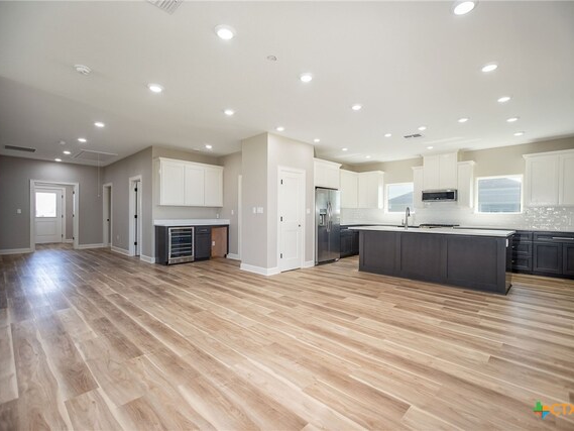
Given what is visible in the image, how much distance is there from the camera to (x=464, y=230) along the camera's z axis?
456cm

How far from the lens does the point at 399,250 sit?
497cm

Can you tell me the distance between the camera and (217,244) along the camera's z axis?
294 inches

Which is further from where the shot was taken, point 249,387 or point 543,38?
point 543,38

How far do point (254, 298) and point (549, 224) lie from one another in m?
6.41

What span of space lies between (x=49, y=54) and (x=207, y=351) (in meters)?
3.31

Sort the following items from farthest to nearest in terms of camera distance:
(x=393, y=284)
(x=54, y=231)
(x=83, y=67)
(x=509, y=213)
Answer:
1. (x=54, y=231)
2. (x=509, y=213)
3. (x=393, y=284)
4. (x=83, y=67)

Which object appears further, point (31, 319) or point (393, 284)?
point (393, 284)

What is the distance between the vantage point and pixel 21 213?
8082 mm

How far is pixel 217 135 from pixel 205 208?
2723 millimetres

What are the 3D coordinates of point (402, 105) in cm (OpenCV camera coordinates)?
(170, -162, 389)

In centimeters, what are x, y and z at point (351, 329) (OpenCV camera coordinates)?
(68, 119, 278)

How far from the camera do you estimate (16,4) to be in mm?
2143

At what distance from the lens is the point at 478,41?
7.78ft

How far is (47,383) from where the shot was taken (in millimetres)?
1956

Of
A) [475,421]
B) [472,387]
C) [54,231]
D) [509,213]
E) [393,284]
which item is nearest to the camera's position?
[475,421]

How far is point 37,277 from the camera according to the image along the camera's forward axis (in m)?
5.09

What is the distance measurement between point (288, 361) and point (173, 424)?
93cm

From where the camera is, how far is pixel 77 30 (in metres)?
2.40

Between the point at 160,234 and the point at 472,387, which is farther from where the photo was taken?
the point at 160,234

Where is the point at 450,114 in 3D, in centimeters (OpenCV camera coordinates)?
(261, -161, 419)

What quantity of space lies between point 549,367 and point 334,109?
3.74 metres

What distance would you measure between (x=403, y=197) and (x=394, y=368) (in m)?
6.54
